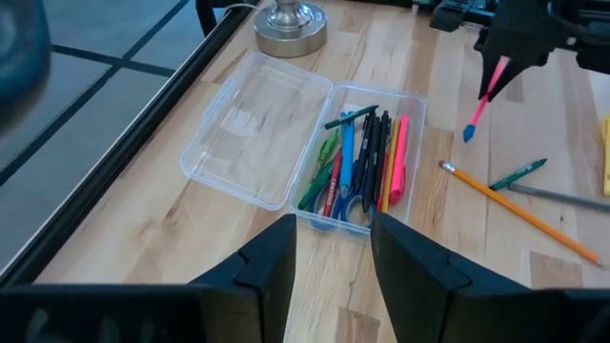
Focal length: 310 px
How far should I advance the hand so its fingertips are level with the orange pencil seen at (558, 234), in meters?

0.19 m.

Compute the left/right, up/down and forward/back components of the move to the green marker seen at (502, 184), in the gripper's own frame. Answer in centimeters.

22 cm to the right / 8 cm down / 24 cm forward.

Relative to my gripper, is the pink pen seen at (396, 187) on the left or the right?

Right.

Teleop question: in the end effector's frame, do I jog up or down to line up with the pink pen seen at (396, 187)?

Down.

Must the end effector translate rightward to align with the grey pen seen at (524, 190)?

Yep.

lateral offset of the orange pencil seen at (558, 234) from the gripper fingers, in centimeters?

25 cm to the right.

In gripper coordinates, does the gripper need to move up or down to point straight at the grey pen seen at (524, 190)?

Down.

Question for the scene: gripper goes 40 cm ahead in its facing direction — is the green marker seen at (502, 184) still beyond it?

Nope.

